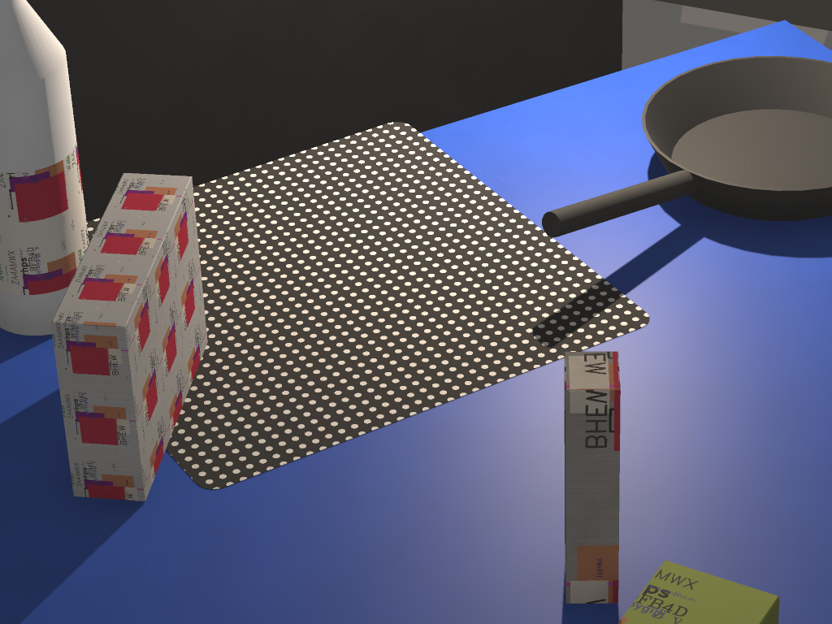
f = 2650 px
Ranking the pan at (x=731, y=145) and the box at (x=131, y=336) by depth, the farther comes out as the pan.
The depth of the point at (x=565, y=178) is 2.4 m.
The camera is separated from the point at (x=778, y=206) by 2.3 m.
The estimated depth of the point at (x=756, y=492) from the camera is 2.0 m.
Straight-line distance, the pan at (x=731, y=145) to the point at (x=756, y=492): 0.5 m.
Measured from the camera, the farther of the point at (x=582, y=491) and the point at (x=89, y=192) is the point at (x=89, y=192).
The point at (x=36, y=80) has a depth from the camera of 2.0 m.
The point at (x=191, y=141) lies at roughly 2.7 m from the camera.
